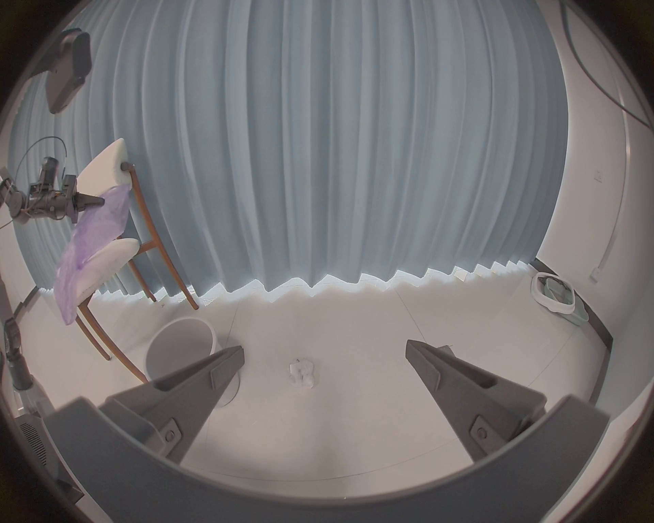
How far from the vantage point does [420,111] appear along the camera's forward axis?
0.463 m

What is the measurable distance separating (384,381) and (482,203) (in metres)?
0.924

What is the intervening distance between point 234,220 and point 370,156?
1.962 ft

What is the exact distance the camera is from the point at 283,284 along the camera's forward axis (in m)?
0.919

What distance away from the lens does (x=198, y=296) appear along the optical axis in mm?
776

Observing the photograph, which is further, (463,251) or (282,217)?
(463,251)

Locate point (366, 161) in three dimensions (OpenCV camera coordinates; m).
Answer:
(0.142, -0.358, 0.563)

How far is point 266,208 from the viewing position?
654 mm

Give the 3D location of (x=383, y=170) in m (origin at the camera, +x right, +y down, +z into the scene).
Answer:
(0.222, -0.358, 0.615)

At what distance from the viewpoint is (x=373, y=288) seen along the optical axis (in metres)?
0.883

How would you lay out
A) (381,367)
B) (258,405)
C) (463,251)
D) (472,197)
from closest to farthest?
1. (258,405)
2. (381,367)
3. (472,197)
4. (463,251)

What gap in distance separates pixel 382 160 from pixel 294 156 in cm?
33.0

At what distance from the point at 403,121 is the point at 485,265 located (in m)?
1.009

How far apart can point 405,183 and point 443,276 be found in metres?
0.639

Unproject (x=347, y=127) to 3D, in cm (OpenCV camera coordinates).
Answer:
(7.6, -48.0, 52.9)

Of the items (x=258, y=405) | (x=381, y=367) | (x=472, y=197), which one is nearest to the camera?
(x=258, y=405)

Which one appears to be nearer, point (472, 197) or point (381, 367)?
point (381, 367)

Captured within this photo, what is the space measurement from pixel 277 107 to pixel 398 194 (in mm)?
568

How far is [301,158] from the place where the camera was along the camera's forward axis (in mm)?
562

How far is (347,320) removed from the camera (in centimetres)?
72.4

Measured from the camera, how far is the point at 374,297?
2.730 feet

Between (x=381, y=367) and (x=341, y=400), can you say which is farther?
(x=381, y=367)

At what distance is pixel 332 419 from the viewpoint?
0.410 metres
